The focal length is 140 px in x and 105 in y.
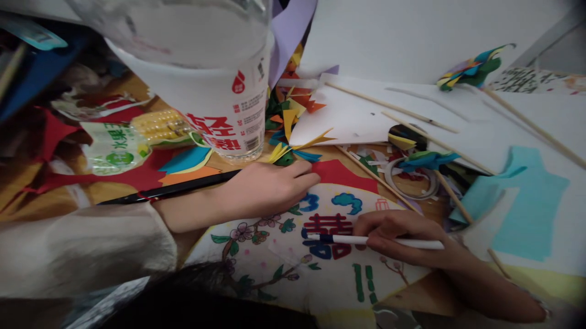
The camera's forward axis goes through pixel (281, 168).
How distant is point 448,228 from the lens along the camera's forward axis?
8.41 inches

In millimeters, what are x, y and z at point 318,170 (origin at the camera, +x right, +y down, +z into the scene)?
(54, 4, 212)

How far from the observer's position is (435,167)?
19.9 centimetres

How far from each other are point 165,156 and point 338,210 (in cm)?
24.9

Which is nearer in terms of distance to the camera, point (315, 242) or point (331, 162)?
point (315, 242)

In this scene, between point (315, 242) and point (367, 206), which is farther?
point (367, 206)

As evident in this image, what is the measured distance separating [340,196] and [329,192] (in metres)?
0.016

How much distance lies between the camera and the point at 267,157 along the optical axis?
0.672 feet

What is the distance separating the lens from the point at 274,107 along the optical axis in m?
0.188

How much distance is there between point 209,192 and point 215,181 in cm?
3.3

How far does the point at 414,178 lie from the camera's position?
23.2cm

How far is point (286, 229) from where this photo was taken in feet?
0.575

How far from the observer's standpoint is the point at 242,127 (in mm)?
101

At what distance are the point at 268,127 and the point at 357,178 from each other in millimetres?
163

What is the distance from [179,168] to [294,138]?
0.530ft

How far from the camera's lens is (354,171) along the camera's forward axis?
0.221m

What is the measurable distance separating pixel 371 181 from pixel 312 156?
10.7 cm

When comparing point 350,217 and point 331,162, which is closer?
point 350,217

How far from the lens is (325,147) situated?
22.7 cm

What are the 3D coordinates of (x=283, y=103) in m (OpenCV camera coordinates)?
(0.002, -0.112, 0.188)

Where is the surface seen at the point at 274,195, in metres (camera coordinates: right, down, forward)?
(-0.007, 0.035, 0.140)
